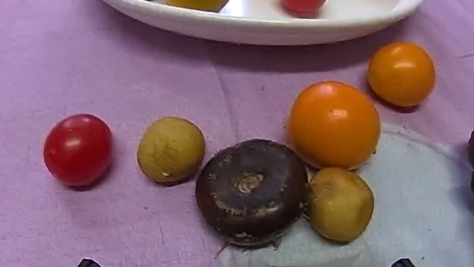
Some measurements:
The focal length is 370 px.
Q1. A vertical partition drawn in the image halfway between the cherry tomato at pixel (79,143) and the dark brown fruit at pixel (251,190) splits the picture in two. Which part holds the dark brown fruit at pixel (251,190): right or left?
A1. right

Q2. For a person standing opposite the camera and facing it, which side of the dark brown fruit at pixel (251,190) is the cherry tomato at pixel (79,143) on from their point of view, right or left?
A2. right

